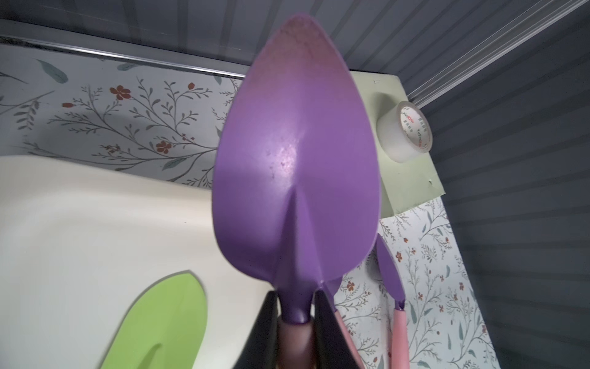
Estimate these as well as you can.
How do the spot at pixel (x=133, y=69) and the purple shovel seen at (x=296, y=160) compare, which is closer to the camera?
The purple shovel seen at (x=296, y=160) is the nearer one.
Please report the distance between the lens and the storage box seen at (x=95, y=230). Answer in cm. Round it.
Around 20 centimeters.
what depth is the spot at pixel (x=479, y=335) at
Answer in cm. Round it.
Depth: 44 centimeters.
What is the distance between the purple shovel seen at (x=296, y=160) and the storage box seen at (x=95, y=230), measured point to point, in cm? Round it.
Approximately 24 centimeters.
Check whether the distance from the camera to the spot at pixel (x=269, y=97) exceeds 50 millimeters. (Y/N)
Y.
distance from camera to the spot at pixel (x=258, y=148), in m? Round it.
I'd say 0.08 meters.
